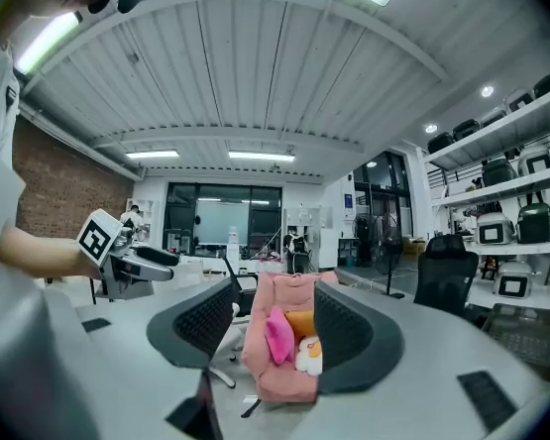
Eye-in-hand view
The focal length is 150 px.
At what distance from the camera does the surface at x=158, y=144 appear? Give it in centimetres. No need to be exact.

239

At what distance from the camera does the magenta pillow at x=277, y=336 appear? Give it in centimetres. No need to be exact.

71

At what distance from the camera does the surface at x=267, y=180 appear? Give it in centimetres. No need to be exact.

418

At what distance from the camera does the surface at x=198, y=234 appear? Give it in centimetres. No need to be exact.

408

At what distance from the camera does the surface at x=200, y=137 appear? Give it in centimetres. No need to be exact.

210

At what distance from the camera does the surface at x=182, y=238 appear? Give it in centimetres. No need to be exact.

404

